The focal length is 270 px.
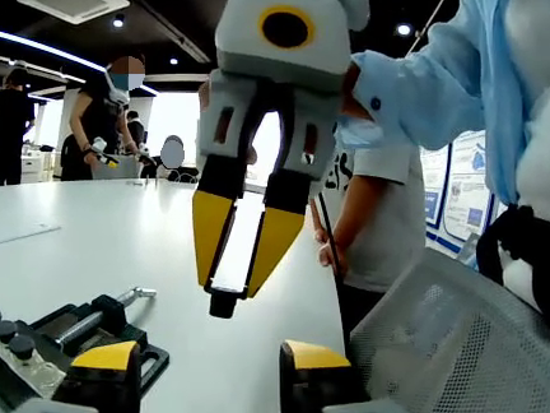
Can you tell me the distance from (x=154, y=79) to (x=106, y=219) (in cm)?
560.7

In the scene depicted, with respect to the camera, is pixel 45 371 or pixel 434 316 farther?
pixel 434 316

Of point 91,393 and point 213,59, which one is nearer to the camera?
point 91,393

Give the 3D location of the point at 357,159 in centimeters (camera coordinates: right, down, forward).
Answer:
(22.5, -12.6, 69.9)

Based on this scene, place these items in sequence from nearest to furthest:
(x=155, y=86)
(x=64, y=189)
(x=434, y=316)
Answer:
(x=434, y=316), (x=64, y=189), (x=155, y=86)

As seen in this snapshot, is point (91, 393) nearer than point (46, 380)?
Yes

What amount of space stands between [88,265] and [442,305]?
1.547 feet

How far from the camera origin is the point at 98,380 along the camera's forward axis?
61mm

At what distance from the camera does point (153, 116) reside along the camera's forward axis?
542.0 centimetres

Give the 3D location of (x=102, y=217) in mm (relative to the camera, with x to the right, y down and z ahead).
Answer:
(-445, 23, 594)

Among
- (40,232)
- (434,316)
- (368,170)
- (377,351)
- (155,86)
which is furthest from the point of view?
(155,86)

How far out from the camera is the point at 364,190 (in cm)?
68.6

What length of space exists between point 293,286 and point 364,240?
347mm

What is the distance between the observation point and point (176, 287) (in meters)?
0.352

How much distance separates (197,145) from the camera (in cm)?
14.3

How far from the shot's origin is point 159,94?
17.868 ft

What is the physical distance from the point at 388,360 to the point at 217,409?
0.613ft

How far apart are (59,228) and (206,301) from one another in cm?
38.4

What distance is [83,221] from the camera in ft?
1.710

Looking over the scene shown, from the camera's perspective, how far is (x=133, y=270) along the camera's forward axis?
362 millimetres

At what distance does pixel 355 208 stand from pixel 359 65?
495 millimetres

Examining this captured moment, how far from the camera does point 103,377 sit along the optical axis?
6.3cm

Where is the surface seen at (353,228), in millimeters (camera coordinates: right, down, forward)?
(210, 56, 693)
